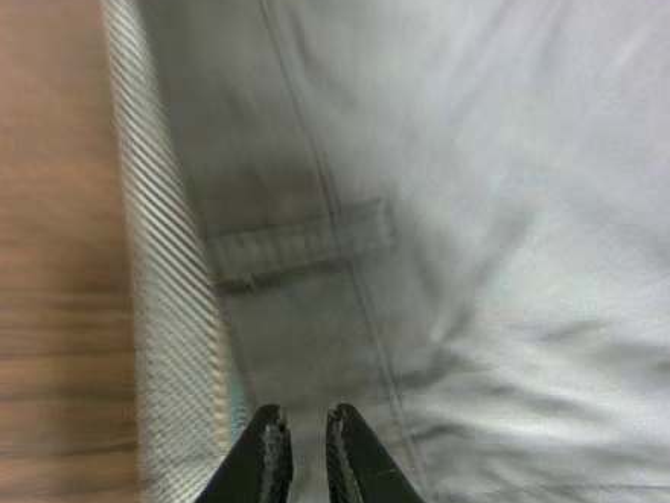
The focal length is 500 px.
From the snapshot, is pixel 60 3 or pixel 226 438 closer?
pixel 226 438

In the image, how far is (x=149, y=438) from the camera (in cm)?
11.7

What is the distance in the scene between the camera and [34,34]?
0.132m

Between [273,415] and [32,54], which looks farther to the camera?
[32,54]

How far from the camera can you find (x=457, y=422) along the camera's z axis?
118 millimetres

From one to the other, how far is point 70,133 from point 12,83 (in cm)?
2.1

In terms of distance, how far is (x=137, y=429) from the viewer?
0.119 meters

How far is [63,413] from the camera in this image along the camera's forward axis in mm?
116

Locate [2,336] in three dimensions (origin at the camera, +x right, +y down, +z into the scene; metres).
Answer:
(-0.082, 0.021, 0.116)

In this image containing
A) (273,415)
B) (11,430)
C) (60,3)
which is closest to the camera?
(273,415)

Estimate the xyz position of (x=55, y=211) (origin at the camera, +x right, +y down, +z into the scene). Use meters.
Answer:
(-0.073, -0.011, 0.124)

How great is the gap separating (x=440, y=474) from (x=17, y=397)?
0.339 feet

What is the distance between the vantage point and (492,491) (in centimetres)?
12.0

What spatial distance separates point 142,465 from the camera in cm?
11.8

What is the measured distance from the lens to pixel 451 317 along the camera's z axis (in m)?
0.121

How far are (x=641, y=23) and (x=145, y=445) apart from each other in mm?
200

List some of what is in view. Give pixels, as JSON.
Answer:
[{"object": "waistband", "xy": [165, 301]}, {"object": "welt pocket", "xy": [303, 243]}]

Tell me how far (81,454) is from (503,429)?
0.333 feet
